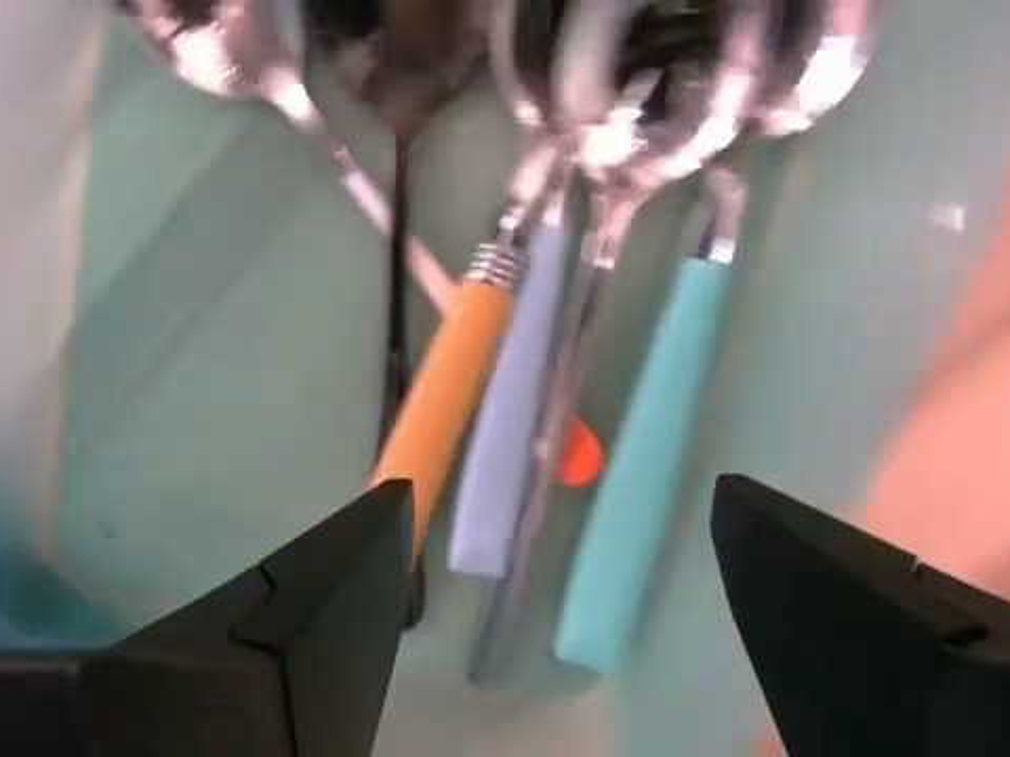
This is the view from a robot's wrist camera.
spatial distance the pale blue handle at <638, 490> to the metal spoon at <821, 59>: 10.8cm.
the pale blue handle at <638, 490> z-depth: 17.2cm.
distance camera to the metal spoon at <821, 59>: 15.0cm.
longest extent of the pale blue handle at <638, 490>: 11.0cm.
